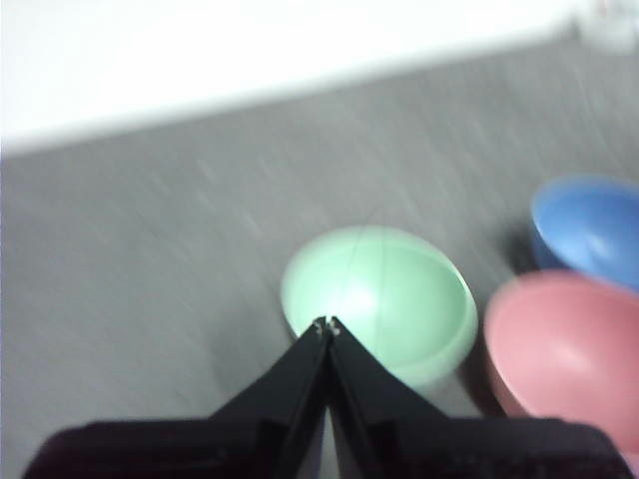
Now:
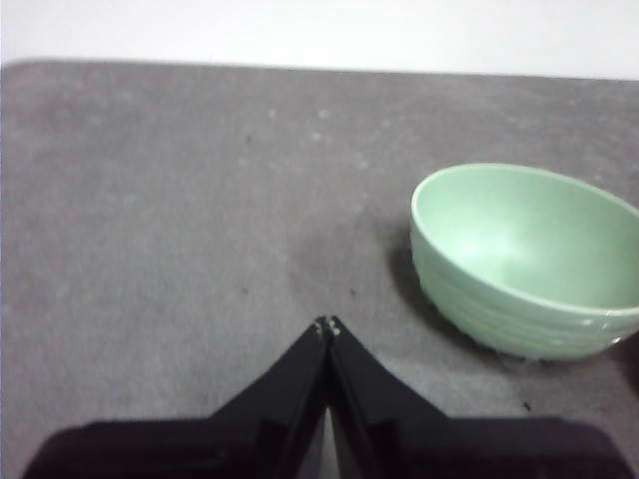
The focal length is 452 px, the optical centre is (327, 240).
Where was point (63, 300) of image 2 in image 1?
out of view
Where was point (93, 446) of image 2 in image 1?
on the gripper
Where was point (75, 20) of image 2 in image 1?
out of view
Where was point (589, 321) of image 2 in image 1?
hidden
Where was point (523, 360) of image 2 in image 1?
hidden
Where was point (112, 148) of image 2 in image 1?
out of view
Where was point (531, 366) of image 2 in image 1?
hidden
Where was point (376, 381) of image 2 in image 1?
on the gripper
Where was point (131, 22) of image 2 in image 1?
out of view
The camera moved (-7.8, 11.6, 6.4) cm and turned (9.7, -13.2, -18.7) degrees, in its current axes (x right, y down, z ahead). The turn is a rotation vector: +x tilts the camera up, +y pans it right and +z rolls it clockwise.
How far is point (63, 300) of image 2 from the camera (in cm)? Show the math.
Match in image 1: out of view, so can't triangulate
Estimated depth ≈ 28.8 cm
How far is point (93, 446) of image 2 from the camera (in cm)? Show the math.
Match in image 1: it moves with the camera, so can't triangulate
Estimated depth ≈ 5.3 cm
